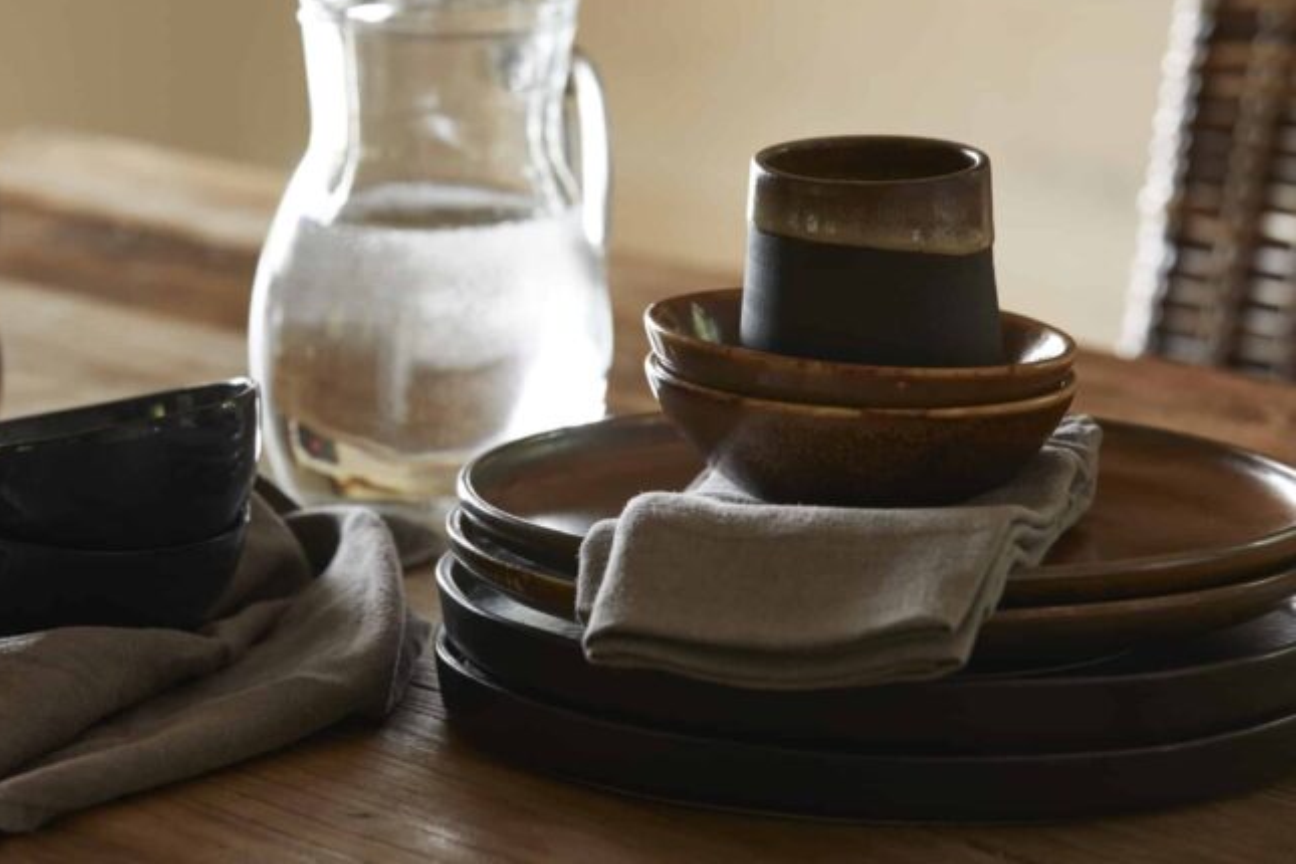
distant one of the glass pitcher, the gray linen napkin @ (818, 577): the glass pitcher
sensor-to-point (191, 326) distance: 6.1 ft
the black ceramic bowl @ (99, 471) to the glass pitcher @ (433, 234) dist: 0.9 ft
